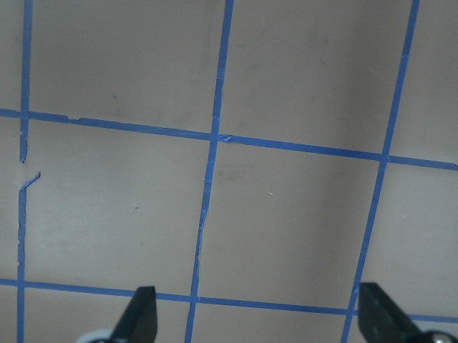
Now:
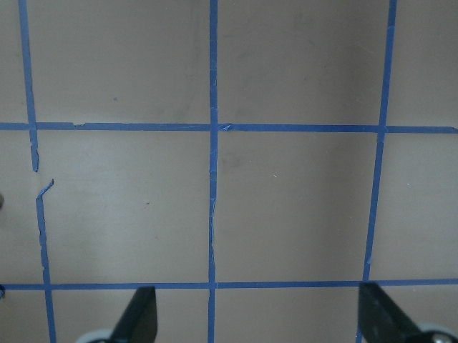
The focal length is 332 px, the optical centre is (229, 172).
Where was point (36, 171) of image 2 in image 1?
[23, 161]
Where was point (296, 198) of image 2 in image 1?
[290, 218]
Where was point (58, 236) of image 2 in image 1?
[38, 232]
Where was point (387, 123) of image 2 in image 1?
[390, 153]
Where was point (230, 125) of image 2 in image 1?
[231, 137]
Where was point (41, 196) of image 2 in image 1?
[25, 188]
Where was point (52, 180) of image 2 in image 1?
[39, 173]
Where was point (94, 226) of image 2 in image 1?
[77, 225]
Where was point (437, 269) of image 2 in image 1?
[424, 305]
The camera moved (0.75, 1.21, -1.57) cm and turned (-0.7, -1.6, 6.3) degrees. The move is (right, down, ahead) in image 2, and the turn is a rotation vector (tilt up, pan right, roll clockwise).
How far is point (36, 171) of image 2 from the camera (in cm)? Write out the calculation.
In image 1: (23, 161)
Lens distortion: small
With the camera's turn undone = (23, 161) rotated by (0.7, 1.6, -6.3) degrees = (35, 179)
Shift in y = 179 - 171 = 8 px, too small to triangulate
Estimated depth: about 45.5 cm
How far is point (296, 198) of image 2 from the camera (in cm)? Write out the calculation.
In image 1: (290, 218)
Lens distortion: small
With the camera's turn undone = (290, 218) rotated by (0.7, 1.6, -6.3) degrees = (304, 207)
Shift in y = 207 - 198 = 9 px, too small to triangulate
Estimated depth: about 48.2 cm
